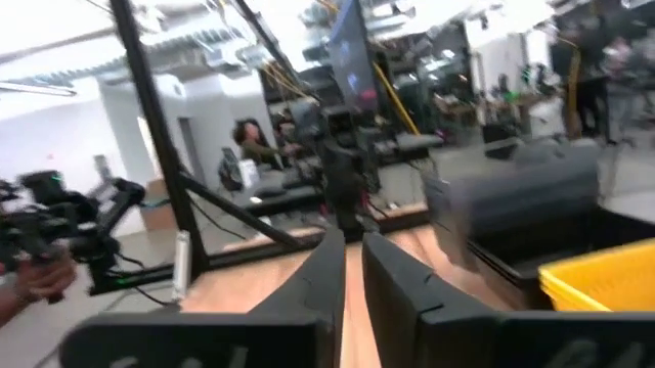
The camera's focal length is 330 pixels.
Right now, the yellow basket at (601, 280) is 35 centimetres from the gripper tips.
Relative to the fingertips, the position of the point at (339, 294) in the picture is lower.
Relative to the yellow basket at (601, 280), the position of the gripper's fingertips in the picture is higher.
